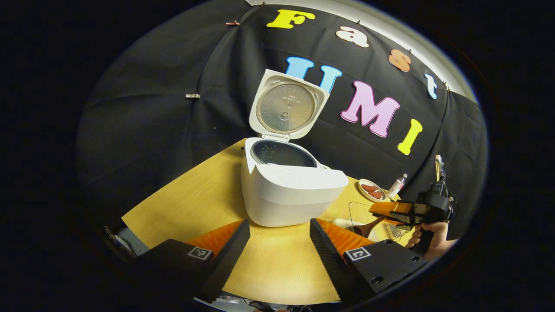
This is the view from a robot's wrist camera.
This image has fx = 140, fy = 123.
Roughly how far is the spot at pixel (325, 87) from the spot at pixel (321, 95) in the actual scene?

roughly 0.356 m

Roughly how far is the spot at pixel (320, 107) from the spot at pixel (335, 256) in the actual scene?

roughly 0.479 m

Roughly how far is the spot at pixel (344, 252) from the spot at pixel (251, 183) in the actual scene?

roughly 0.218 m

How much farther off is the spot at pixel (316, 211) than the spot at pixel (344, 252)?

roughly 0.239 m

